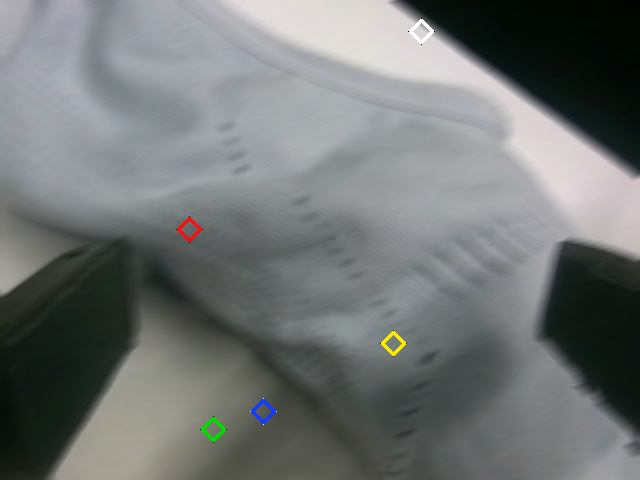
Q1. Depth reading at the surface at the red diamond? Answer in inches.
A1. 4.1 in.

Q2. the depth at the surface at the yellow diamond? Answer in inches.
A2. 4.3 in.

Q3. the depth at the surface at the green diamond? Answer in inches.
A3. 5.2 in.

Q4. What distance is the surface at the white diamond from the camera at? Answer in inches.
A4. 15.0 in.

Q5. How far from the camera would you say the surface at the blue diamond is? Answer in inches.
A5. 5.6 in.

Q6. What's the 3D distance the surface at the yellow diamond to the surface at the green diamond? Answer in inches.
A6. 2.6 in.

